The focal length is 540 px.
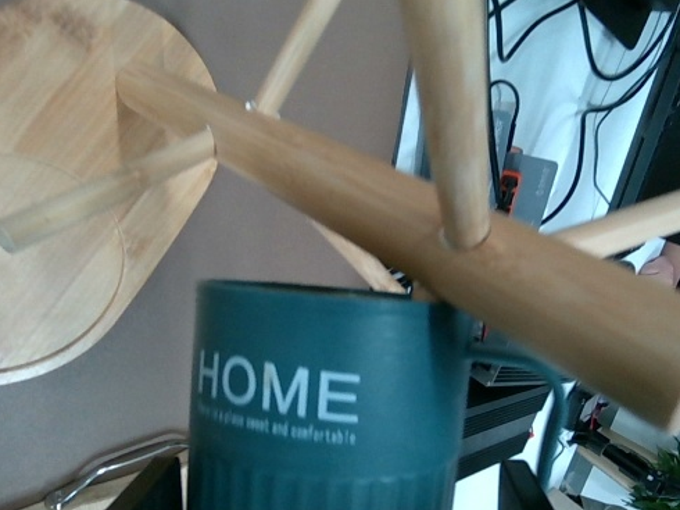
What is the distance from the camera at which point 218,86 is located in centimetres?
32.3

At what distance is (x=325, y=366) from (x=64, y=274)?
0.769ft

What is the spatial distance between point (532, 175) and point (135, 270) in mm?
362

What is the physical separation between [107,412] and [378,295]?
0.997 ft

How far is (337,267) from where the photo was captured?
44.0cm

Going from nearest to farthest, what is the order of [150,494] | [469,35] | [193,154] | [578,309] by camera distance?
[469,35], [578,309], [150,494], [193,154]

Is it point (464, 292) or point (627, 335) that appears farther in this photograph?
point (464, 292)

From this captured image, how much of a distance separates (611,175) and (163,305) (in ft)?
1.910

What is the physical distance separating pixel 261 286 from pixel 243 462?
40 millimetres

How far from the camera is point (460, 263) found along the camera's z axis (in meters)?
0.116

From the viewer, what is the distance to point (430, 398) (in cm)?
12.5

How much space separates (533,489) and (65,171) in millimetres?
262

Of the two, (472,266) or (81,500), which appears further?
(81,500)

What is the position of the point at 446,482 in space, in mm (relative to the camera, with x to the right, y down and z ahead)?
(27, 58, 133)

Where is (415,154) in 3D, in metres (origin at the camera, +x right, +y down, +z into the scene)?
(0.063, -0.082, 0.446)

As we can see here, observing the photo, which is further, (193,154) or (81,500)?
(81,500)

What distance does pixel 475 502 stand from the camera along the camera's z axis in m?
0.856

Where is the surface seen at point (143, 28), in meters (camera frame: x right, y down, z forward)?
(-0.097, -0.112, 0.280)

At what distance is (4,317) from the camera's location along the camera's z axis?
29.1 cm

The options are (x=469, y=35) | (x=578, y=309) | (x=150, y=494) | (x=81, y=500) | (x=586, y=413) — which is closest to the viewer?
(x=469, y=35)

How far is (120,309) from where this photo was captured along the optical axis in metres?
0.327

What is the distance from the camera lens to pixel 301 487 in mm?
117

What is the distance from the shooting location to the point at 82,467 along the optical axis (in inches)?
14.40
